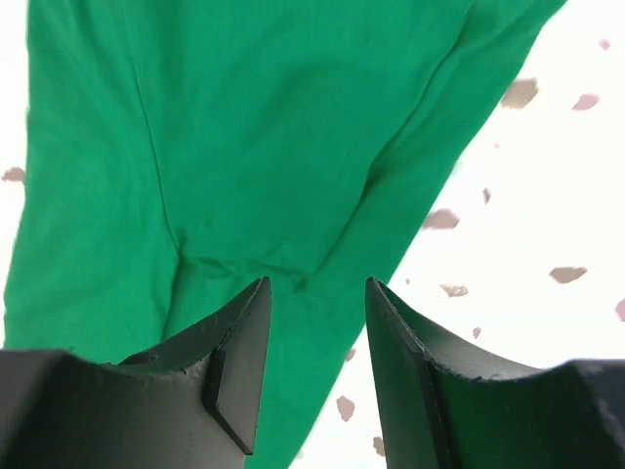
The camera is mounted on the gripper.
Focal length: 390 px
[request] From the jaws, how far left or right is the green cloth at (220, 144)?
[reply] 5.3 cm to the left
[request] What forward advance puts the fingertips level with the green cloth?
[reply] ~9.2 cm
